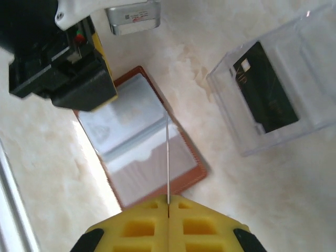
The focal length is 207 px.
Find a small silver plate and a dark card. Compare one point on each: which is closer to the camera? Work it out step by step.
Small silver plate: pixel (134, 18), depth ≈ 15.7 cm
Dark card: pixel (265, 89), depth ≈ 20.5 cm
Comparison: 15.7 < 20.5
Closer: small silver plate
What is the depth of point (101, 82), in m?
0.181
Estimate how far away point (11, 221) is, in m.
0.253
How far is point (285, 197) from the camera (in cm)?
22.3
